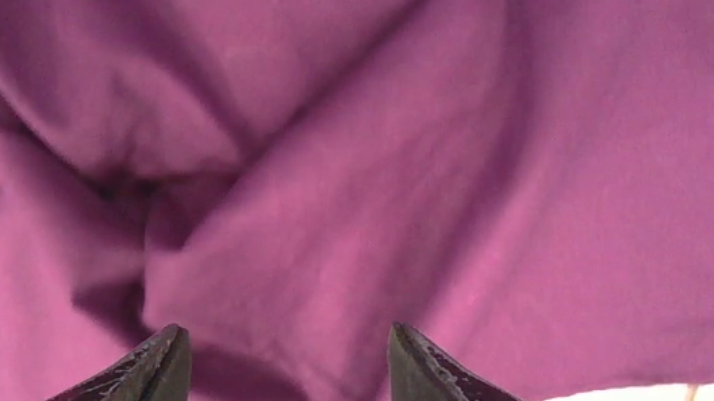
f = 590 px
Query: How far forward of the tool tip is the purple cloth seen at (284, 135), along the tool axis, in inches?
Result: 3.8 inches forward.
Query: By how much, and which way, is the purple cloth seen at (284, 135) off to the side of the gripper, in inches?
Result: 0.1 inches to the left.
